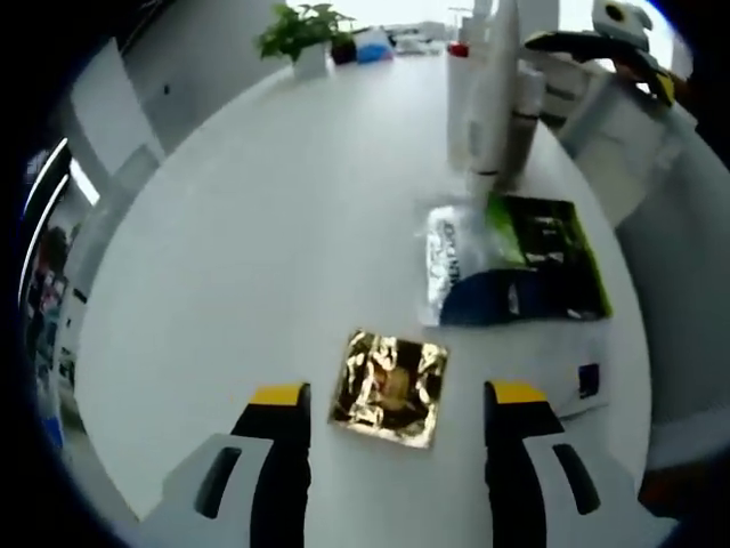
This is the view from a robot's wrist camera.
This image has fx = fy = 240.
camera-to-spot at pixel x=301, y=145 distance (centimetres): 29
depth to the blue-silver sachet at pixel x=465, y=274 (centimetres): 16
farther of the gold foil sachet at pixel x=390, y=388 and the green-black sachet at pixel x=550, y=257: green-black sachet
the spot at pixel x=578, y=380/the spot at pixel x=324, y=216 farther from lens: spot at pixel x=324, y=216
